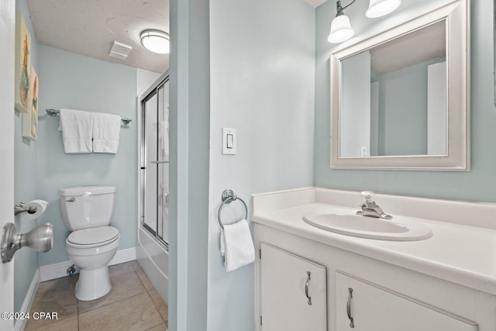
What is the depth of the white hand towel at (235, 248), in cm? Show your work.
Endpoints: (225, 224), (237, 269)
Real span ~ 22.2 cm
Span in pixels = sqrt((237 - 225)**2 + (269 - 224)**2) = 47 px
Focal length ~ 220 px
Depth = focal length * real span / span in pixels = 220 * 22.2 / 47 = 103.9 cm
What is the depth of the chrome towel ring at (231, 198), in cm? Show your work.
Endpoints: (223, 190), (223, 228)
Real span ~ 18.3 cm
Span in pixels = 228 - 190 = 38 px
Depth = focal length * real span / span in pixels = 220 * 18.3 / 38 = 105.9 cm
